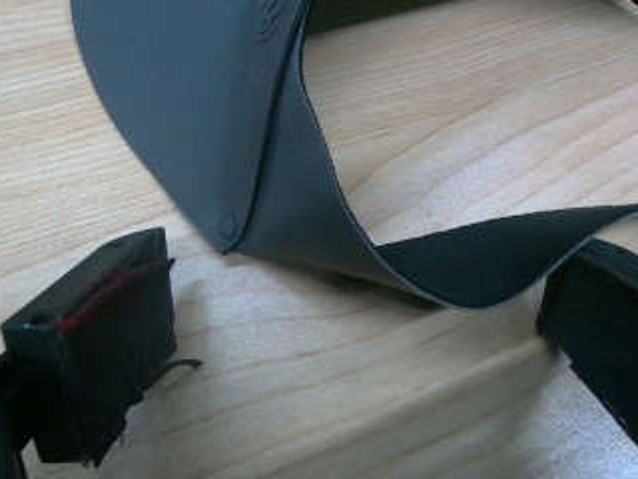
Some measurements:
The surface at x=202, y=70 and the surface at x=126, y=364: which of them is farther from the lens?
The surface at x=202, y=70.
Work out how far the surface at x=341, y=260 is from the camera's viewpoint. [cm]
8.6 centimeters.
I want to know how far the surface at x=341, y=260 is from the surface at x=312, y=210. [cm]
1.2 centimeters.
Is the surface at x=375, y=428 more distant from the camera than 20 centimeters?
No.
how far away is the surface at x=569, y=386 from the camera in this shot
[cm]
9.5 centimeters.
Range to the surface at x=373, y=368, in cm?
9.6 centimeters.
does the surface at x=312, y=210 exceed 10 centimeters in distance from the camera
No.
